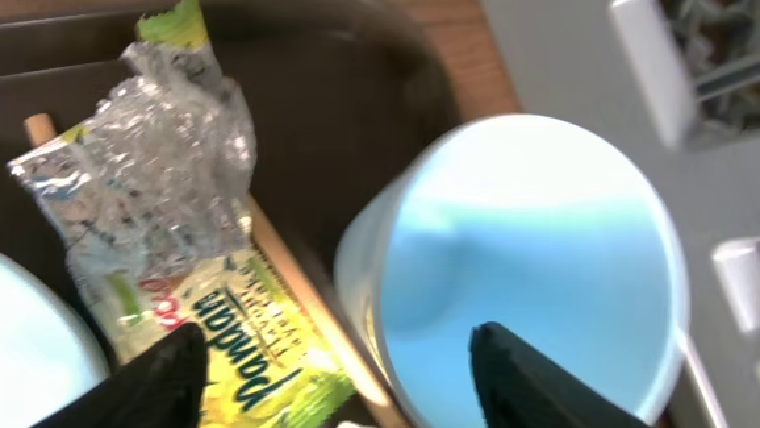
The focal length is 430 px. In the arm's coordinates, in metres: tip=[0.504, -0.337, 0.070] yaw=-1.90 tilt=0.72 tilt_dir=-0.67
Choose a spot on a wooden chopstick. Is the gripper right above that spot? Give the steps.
Wooden chopstick: pixel (300, 300)
Spot straight below the gripper: (290, 322)
Gap right in the image ~ 0.004 m
Gap up in the image ~ 0.008 m
Image right, in the arm's axes = (cos(yaw), sin(yaw)) = (cos(-1.90), sin(-1.90)) = (-0.323, -0.946)
Image up, in the arm's axes = (-sin(yaw), cos(yaw)) = (0.946, -0.323)
Move = gap right * image right + gap up * image up = 0.004 * (-0.323, -0.946) + 0.008 * (0.946, -0.323) = (0.006, -0.006) m
Goal = tip + move = (0.504, -0.337) + (0.006, -0.006) = (0.510, -0.343) m
Distance to move = sqrt(0.006**2 + (-0.006)**2) = 0.008 m
Lined up (within 0.02 m)? 0.008 < 0.02, so yes
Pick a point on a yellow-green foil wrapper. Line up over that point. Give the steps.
Yellow-green foil wrapper: pixel (168, 220)
Spot straight below the gripper: (290, 322)
Gap right in the image ~ -0.043 m
Gap up in the image ~ 0.033 m
Image right, in the arm's axes = (cos(yaw), sin(yaw)) = (cos(-1.90), sin(-1.90)) = (-0.323, -0.946)
Image up, in the arm's axes = (-sin(yaw), cos(yaw)) = (0.946, -0.323)
Move = gap right * image right + gap up * image up = -0.043 * (-0.323, -0.946) + 0.033 * (0.946, -0.323) = (0.045, 0.030) m
Goal = tip + move = (0.504, -0.337) + (0.045, 0.030) = (0.549, -0.307) m
Distance to move = sqrt(0.045**2 + 0.030**2) = 0.054 m
Lined up already (within 0.02 m)? 0.054 >= 0.02, so no
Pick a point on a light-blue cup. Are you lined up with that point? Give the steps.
Light-blue cup: pixel (523, 273)
Spot straight below the gripper: (290, 322)
Gap right in the image ~ 0.074 m
Gap up in the image ~ 0.018 m
Image right, in the arm's axes = (cos(yaw), sin(yaw)) = (cos(-1.90), sin(-1.90)) = (-0.323, -0.946)
Image up, in the arm's axes = (-sin(yaw), cos(yaw)) = (0.946, -0.323)
Move = gap right * image right + gap up * image up = 0.074 * (-0.323, -0.946) + 0.018 * (0.946, -0.323) = (-0.007, -0.076) m
Goal = tip + move = (0.504, -0.337) + (-0.007, -0.076) = (0.497, -0.413) m
Distance to move = sqrt((-0.007)**2 + (-0.076)**2) = 0.076 m
Lined up (within 0.02 m)? 0.076 >= 0.02, so no
